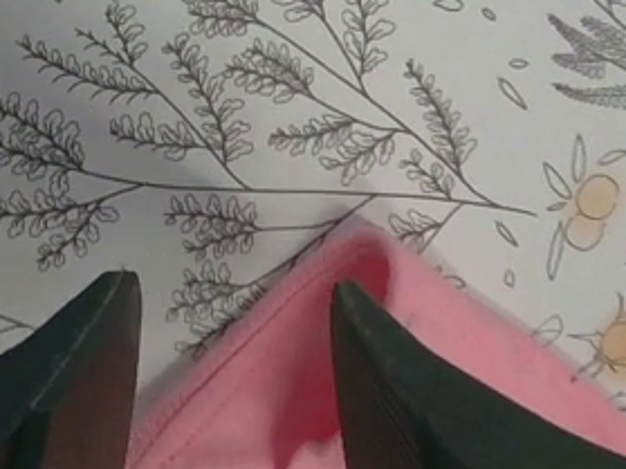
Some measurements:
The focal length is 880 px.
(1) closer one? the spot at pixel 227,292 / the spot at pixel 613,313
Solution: spot at pixel 227,292
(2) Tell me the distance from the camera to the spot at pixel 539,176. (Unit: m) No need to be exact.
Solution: 0.19
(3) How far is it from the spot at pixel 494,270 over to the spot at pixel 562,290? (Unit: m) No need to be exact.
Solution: 0.02
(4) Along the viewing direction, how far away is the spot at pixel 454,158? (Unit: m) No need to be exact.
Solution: 0.18
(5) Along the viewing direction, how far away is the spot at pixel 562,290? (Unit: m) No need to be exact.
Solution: 0.20
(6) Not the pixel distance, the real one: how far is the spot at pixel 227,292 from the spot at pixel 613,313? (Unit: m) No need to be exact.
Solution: 0.09
